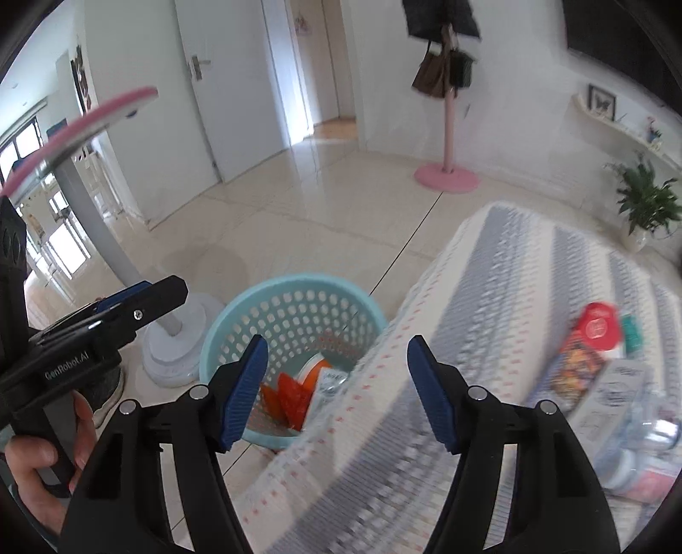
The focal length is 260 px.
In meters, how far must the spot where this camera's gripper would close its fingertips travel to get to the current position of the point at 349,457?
0.119

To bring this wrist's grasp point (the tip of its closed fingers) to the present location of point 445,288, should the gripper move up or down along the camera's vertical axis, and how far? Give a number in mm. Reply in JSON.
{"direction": "up", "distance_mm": 23}

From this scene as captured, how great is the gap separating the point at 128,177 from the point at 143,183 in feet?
0.394

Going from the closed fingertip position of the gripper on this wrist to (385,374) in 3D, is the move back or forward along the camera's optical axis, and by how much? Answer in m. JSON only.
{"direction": "forward", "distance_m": 0.101}

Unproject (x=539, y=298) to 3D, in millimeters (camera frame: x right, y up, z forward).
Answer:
(242, -27, 252)

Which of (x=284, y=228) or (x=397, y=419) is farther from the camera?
(x=284, y=228)

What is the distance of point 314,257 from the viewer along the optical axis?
38.40 inches

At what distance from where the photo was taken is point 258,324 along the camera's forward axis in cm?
43.8

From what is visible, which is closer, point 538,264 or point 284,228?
point 538,264

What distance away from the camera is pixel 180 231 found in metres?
1.327

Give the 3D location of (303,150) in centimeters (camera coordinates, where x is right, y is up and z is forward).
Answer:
(-30.3, 104.0, 198.2)

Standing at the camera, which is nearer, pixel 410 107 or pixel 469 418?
pixel 469 418

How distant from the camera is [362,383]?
0.231m

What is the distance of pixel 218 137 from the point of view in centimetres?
153.5

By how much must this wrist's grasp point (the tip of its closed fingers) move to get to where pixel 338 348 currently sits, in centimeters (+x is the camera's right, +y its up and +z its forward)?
(-0.5, -10.0, 36.2)

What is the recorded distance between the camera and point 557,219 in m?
0.972

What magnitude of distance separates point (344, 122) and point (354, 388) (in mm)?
2998

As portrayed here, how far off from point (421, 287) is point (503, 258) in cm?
12.4

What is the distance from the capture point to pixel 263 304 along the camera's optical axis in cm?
43.0

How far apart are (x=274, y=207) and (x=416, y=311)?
1187 mm

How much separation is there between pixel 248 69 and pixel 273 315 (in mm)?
1987

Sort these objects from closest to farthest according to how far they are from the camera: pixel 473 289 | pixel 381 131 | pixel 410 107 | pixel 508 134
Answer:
pixel 473 289 → pixel 508 134 → pixel 410 107 → pixel 381 131

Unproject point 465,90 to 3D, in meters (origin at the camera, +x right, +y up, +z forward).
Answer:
(0.698, 1.039, 1.066)

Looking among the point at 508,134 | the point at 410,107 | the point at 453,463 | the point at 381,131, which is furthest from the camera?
the point at 381,131

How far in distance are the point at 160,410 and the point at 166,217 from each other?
1925 millimetres

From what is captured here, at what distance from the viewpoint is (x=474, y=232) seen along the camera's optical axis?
13.89 inches

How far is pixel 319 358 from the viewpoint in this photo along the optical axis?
519 millimetres
